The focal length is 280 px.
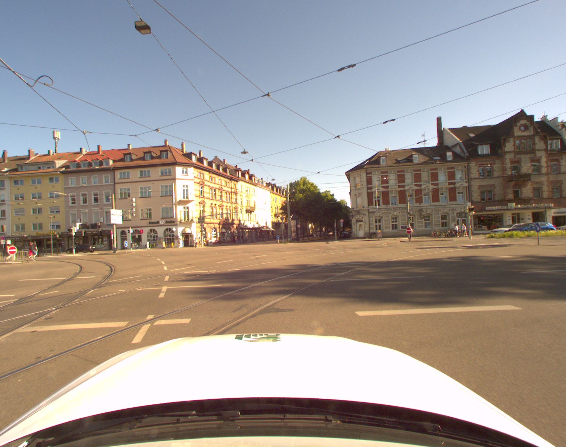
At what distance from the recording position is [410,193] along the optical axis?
4624cm

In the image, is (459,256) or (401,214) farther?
(401,214)

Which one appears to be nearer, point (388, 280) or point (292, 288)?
point (292, 288)

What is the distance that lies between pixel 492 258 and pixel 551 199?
4531cm

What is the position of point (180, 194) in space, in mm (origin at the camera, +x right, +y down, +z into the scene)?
(-17779, -4916, 46215)

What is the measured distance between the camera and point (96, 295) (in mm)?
6984

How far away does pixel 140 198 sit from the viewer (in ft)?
151

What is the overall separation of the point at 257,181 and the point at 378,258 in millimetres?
68428

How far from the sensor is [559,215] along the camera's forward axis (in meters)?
47.1

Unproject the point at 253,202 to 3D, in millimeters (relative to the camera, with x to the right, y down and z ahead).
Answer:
(-8273, -5627, 73402)

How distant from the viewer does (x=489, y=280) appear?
7.86 metres

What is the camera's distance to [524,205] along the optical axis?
144 feet

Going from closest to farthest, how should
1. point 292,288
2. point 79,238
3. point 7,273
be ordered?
1. point 292,288
2. point 7,273
3. point 79,238

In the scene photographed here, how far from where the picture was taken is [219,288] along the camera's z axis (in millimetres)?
7460

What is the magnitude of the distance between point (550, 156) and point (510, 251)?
43726mm

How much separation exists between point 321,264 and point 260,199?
6757 centimetres

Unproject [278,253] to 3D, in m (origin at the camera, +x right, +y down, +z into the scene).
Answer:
(-0.38, 2.02, 18.71)

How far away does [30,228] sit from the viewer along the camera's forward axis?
4587 centimetres

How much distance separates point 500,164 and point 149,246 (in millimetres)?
56900

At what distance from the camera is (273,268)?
1115cm

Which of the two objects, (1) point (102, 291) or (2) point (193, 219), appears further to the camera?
(2) point (193, 219)

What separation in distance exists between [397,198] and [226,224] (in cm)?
3285

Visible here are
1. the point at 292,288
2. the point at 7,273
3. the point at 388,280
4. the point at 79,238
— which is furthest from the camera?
the point at 79,238
